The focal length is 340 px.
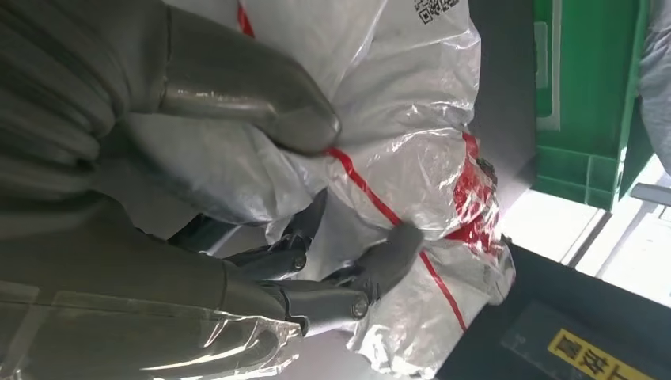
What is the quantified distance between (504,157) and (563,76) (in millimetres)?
86

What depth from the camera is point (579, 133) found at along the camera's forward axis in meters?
0.33

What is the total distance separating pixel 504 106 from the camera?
0.30m

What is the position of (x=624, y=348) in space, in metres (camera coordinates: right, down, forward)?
(0.180, 0.096, 0.209)

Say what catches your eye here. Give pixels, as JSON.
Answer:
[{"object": "package", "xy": [396, 150]}]

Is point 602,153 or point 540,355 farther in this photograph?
point 602,153

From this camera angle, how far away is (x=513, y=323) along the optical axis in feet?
0.80

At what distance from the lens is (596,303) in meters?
0.23

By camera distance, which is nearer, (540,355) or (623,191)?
(540,355)

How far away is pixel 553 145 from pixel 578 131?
0.097 ft

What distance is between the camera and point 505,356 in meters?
0.23

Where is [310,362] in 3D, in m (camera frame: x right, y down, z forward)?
(-0.018, 0.126, 0.254)

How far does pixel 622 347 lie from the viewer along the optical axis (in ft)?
0.69

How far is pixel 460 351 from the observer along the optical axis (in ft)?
0.80

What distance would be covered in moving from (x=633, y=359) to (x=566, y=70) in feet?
0.76

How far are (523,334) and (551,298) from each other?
3.5 centimetres

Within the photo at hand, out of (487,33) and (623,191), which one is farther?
(623,191)

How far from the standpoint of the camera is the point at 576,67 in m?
0.29
